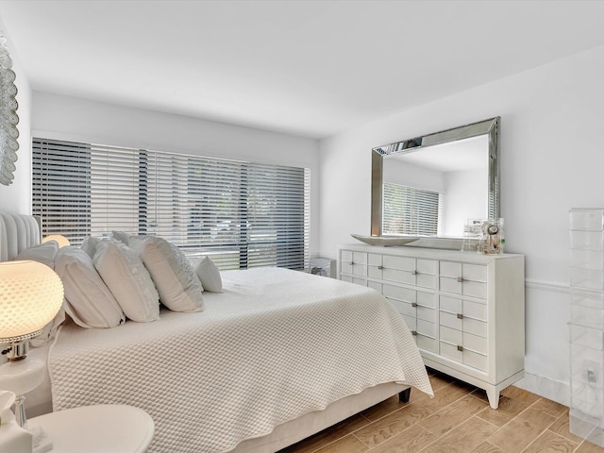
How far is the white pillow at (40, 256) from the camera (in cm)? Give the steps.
Opposite edges: (16, 257), (54, 266)
Real size: about 17.3 cm
Size in the image = sqrt((54 - 16)^2 + (266 - 257)^2) = 39 px
Focal length: about 330 px
Distance = focal length * real size / size in the image = 330 * 17.3 / 39 = 146.4 cm
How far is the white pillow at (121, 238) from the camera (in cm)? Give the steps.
Opposite edges: (111, 231), (129, 240)
Real size: about 14.5 cm
Size in the image = sqrt((129 - 111)^2 + (240 - 231)^2) = 20 px
Distance = focal length * real size / size in the image = 330 * 14.5 / 20 = 239.2 cm
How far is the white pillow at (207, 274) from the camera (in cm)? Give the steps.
Opposite edges: (203, 256), (219, 293)
Real size: about 27.2 cm
Size in the image = sqrt((219 - 203)^2 + (293 - 256)^2) = 40 px
Distance = focal length * real size / size in the image = 330 * 27.2 / 40 = 224.4 cm
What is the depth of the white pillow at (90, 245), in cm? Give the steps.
Opposite edges: (100, 237), (90, 257)
Real size: about 14.1 cm
Size in the image = sqrt((100 - 90)^2 + (257 - 237)^2) = 22 px
Distance = focal length * real size / size in the image = 330 * 14.1 / 22 = 211.5 cm
